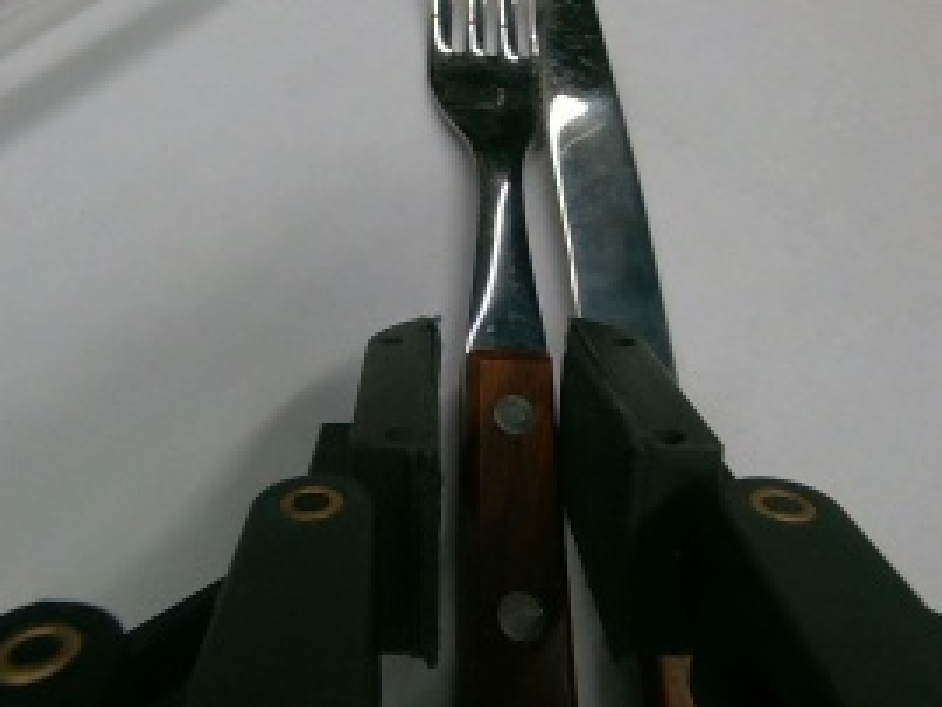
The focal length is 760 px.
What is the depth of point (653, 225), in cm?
13.3
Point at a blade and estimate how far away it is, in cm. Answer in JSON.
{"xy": [600, 204], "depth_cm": 13.0}
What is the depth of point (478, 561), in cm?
8.6
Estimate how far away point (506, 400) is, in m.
0.095
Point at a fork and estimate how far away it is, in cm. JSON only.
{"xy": [513, 635], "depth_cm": 8.4}
